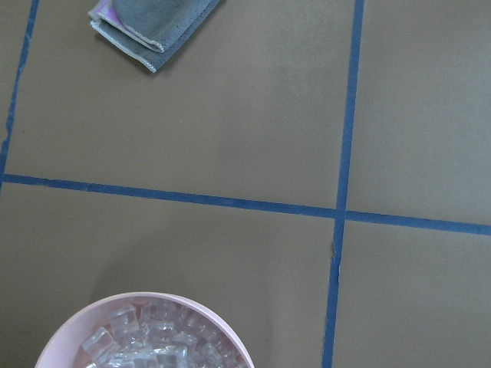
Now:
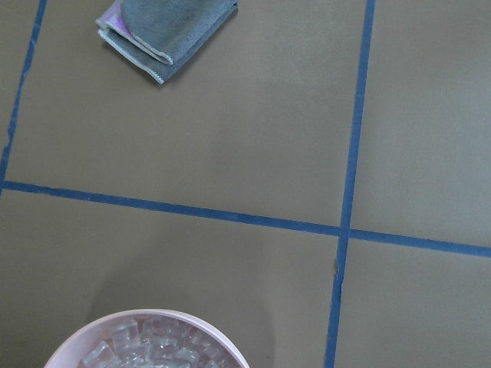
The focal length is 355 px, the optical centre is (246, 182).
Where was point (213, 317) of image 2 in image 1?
[211, 301]
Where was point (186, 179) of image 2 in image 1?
[181, 166]
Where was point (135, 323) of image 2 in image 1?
[133, 309]
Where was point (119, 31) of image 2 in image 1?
[111, 22]
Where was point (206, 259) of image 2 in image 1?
[203, 245]
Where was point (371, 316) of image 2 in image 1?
[369, 297]
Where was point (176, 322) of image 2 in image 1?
[173, 305]
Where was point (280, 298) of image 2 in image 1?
[277, 282]
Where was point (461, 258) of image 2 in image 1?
[460, 237]
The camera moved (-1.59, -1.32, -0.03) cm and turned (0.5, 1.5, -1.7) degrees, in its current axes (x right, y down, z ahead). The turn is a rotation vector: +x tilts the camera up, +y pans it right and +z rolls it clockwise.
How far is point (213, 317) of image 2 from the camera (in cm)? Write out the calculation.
In image 1: (211, 301)
Lens distortion: small
With the camera's turn undone = (211, 301) rotated by (-0.5, -1.5, 1.7) degrees = (198, 304)
Disparity in x = 198 - 213 = -15 px
Pixels from centre = 198 - 246 = -48 px
Depth = (focal length * move right - pixels from centre * move ahead) / disparity = (355 * (-1.59) - (-48) * (-0.03)) / (-15) = (-564.45 - 1.44) / (-15) = -565.89 / (-15) = 37.7 cm
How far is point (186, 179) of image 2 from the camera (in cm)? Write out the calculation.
In image 1: (181, 166)
Lens distortion: small
With the camera's turn undone = (181, 166) rotated by (-0.5, -1.5, 1.7) degrees = (172, 167)
Disparity in x = 172 - 186 = -14 px
Pixels from centre = 172 - 246 = -74 px
Depth = (focal length * move right - pixels from centre * move ahead) / disparity = (355 * (-1.59) - (-74) * (-0.03)) / (-14) = (-564.45 - 2.22) / (-14) = -566.67 / (-14) = 40.5 cm
